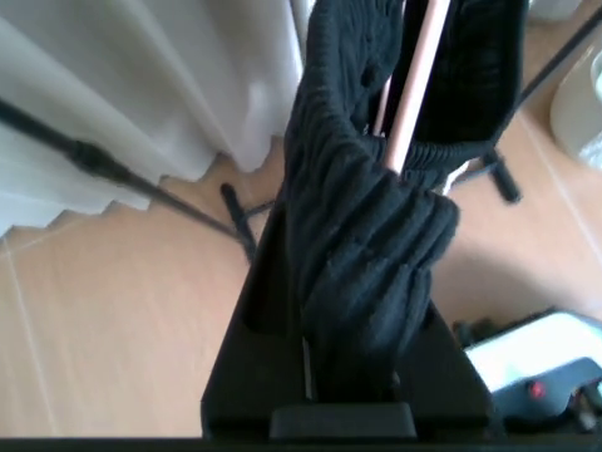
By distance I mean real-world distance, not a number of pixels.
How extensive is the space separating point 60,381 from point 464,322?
1.213 metres

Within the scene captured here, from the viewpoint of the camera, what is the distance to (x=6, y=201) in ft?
3.443

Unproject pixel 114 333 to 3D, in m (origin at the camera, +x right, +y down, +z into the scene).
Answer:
(-0.574, 0.330, 1.252)

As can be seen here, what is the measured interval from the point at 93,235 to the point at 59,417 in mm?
561

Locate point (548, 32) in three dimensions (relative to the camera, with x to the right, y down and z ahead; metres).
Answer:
(0.751, -0.588, 1.257)

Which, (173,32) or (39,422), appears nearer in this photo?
(173,32)

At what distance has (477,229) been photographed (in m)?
1.197

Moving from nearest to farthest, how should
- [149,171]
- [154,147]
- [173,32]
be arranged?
[173,32] < [154,147] < [149,171]

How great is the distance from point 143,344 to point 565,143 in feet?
4.458

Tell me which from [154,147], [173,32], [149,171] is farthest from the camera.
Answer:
[149,171]

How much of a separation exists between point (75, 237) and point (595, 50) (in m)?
1.495

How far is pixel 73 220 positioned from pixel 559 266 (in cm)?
148.1

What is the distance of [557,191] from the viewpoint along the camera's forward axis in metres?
1.191

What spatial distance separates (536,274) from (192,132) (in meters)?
1.009

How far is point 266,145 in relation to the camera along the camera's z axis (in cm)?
121.7

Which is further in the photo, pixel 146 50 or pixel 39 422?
pixel 39 422

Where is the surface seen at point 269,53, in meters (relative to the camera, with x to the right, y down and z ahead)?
(-0.063, -0.335, 0.796)

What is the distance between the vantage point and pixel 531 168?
3.960ft

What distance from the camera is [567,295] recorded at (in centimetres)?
114.0

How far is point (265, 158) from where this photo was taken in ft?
4.140

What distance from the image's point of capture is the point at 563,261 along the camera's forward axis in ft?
3.795

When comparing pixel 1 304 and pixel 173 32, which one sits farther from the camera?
pixel 1 304

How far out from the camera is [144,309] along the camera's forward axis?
125.6 centimetres
